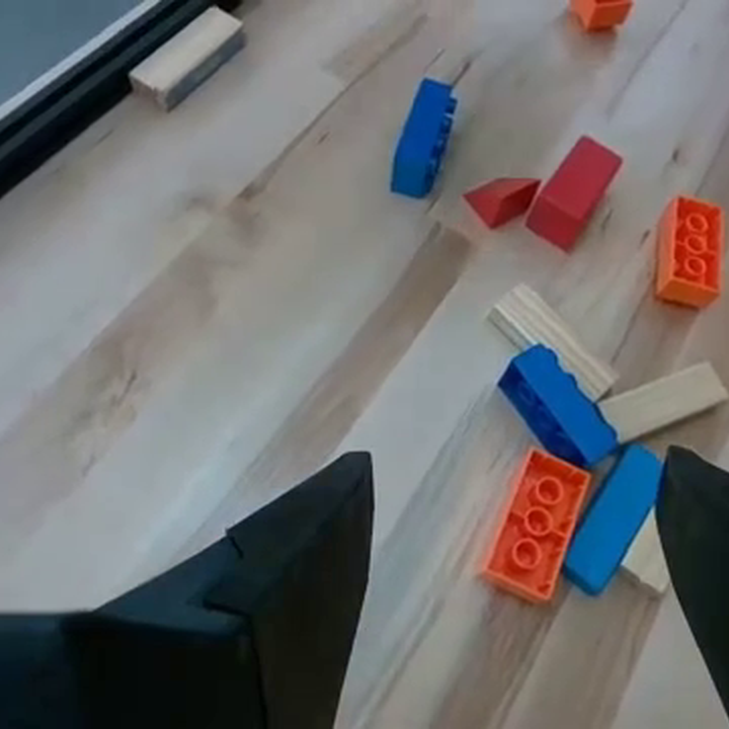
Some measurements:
What's the actual width across the blue studded block @ (570, 426)? (Unit: millimetres) Answer in JSON.
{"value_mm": 32}

Find the true width of the red block @ (574, 191). (Unit: millimetres) Answer in JSON.
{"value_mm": 32}

need width of the small orange block @ (551, 484)
(Unit: millimetres) Answer in JSON.
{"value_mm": 32}

closer to camera: the blue studded block @ (570, 426) or the red block @ (574, 191)? Answer in JSON.
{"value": "blue studded block"}

So how long's the blue studded block @ (570, 426)? (Unit: millimetres) Answer in JSON.
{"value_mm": 65}

How long do you think the small orange block @ (551, 484) is? (Unit: millimetres) Answer in JSON.
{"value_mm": 68}

